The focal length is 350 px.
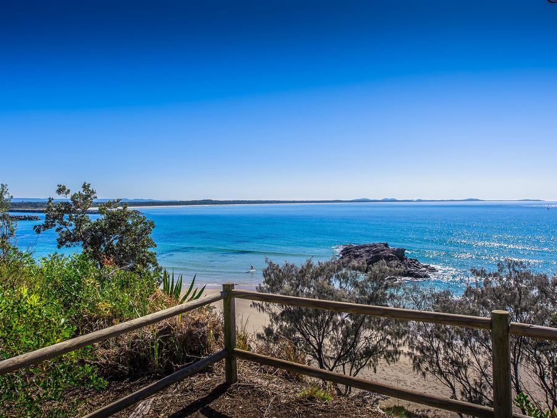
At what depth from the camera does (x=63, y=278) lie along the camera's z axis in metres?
5.13

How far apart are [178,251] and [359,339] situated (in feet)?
104

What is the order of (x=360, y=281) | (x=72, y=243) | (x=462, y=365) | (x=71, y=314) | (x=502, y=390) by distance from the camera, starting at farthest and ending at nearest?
(x=72, y=243) → (x=360, y=281) → (x=462, y=365) → (x=71, y=314) → (x=502, y=390)

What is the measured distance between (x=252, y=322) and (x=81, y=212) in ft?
25.0

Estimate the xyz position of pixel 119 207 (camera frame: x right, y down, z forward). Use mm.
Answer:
(-6057, -49, 13173)

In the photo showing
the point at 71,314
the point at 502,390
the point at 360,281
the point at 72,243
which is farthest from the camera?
the point at 72,243

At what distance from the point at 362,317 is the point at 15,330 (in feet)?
20.5

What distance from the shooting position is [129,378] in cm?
461

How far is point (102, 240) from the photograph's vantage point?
12646 mm

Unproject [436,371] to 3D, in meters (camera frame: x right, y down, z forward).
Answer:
(3.28, 3.38, 7.24)

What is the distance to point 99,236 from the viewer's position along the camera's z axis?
12.6 meters

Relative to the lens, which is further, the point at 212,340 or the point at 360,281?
the point at 360,281

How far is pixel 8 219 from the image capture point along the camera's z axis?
45.2ft

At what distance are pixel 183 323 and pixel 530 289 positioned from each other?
23.8 feet

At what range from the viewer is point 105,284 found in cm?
583

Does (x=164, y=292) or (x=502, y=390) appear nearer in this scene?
(x=502, y=390)

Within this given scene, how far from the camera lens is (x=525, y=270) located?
8.93 meters

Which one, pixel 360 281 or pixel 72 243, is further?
pixel 72 243

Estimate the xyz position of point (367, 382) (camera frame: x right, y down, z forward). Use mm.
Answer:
(886, 1730, 3460)

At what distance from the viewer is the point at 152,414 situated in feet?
12.3

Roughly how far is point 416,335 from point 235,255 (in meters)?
27.2

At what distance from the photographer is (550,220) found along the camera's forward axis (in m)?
80.1

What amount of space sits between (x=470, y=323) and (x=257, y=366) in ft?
10.0
